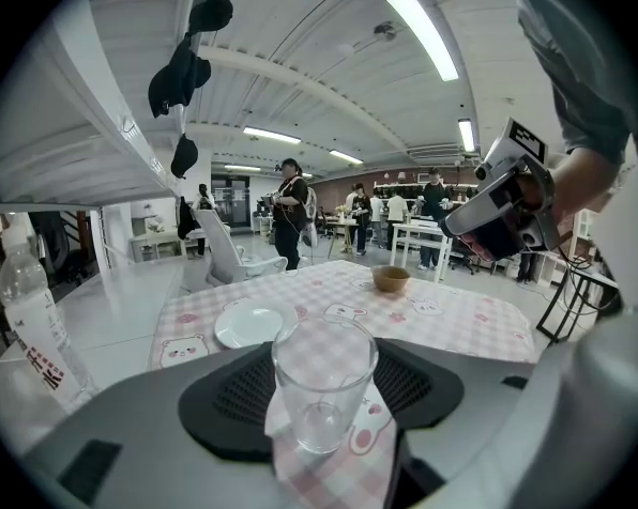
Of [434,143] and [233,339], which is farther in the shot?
[434,143]

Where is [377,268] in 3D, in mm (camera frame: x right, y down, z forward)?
(177, 44, 473)

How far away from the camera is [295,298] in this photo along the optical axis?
1.235ft

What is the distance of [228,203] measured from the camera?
4.951 m

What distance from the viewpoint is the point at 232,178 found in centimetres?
483.4

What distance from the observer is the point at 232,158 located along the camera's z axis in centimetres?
438.8

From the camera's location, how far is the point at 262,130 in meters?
2.506

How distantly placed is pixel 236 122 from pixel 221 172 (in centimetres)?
248.1

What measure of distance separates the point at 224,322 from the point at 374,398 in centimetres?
27.9

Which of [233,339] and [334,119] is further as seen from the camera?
[334,119]

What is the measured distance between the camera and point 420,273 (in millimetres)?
2415

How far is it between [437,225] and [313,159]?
4.391 m

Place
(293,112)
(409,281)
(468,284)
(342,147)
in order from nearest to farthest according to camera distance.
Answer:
1. (409,281)
2. (468,284)
3. (293,112)
4. (342,147)

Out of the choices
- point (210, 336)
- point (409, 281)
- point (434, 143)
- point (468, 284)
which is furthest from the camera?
point (434, 143)

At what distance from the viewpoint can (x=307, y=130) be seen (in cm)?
320.1

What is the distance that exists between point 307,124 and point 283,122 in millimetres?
517

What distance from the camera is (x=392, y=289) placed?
402 millimetres

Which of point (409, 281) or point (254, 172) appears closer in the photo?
point (409, 281)

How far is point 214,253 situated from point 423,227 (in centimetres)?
235.9

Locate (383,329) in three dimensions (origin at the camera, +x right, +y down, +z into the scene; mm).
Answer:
(120, 140, 271)

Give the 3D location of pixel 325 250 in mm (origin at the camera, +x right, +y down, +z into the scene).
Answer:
(161, -87, 3724)

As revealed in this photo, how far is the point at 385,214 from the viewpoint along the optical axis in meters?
4.173

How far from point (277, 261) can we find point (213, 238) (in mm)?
425
